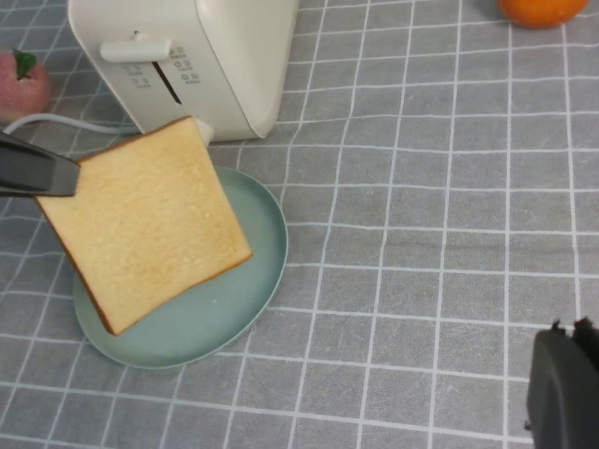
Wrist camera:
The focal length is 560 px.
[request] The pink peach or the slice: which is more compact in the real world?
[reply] The pink peach
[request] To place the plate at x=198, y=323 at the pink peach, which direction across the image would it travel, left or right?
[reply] Left
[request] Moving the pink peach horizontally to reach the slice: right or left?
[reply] Right
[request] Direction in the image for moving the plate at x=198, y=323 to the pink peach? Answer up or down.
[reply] Up
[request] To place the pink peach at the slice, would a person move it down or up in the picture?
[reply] Down
